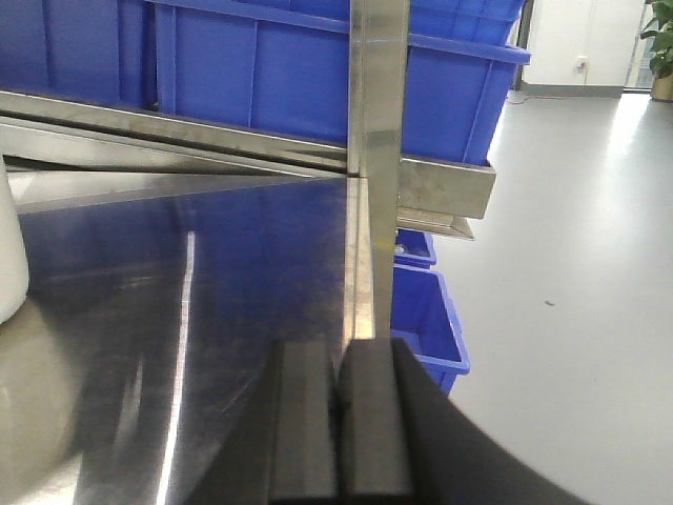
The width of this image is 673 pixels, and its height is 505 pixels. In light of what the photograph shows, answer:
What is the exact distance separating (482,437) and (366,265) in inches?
13.68

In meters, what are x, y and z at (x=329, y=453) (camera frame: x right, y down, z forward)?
(-0.001, 0.034, 0.082)

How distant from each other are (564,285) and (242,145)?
173.5cm

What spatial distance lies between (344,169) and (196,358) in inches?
15.01

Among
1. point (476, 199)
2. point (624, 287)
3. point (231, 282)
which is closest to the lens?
point (231, 282)

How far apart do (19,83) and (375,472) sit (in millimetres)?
794

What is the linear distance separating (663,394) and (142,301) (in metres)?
1.600

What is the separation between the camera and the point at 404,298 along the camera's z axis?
1.466 metres

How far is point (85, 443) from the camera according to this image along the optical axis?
0.264 meters

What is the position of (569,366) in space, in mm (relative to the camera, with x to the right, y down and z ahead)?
(703, 396, 1578)

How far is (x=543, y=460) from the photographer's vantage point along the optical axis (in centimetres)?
127.2

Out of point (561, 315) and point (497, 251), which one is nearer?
point (561, 315)

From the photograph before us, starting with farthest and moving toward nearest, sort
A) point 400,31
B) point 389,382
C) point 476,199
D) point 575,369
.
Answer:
point 575,369
point 476,199
point 400,31
point 389,382

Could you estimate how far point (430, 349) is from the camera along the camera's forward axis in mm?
1322

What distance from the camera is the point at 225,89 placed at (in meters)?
0.640

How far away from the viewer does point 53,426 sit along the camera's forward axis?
0.902 feet

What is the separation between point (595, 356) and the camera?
1644 millimetres

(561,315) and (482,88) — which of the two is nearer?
(482,88)

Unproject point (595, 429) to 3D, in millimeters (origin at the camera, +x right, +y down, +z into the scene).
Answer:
(664, 498, 1342)

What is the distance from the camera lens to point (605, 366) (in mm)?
1595

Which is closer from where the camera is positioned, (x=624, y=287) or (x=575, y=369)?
(x=575, y=369)

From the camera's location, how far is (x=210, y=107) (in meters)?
0.649

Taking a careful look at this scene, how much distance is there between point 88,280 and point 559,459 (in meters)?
1.228
